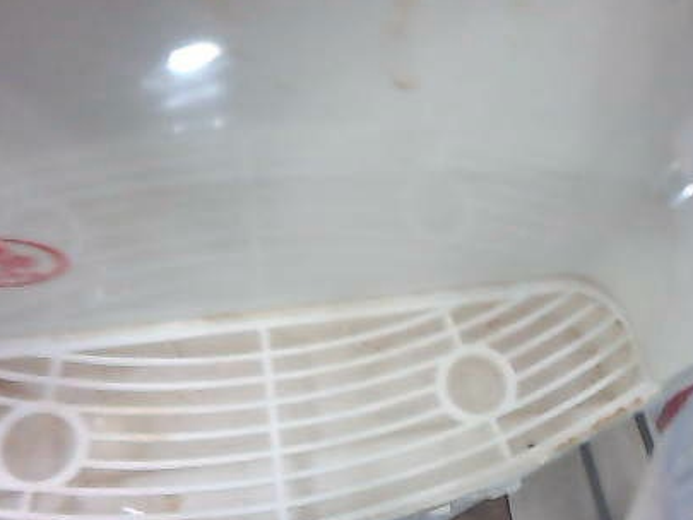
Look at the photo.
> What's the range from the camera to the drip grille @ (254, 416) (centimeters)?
22.6 centimeters.
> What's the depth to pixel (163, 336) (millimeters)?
231 millimeters.
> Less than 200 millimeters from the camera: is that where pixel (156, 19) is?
Yes.
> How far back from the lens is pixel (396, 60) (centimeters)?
13.1 centimeters.
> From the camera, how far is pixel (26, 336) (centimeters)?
22.3 centimeters.
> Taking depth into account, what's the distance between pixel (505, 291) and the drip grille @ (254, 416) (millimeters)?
85 millimeters.
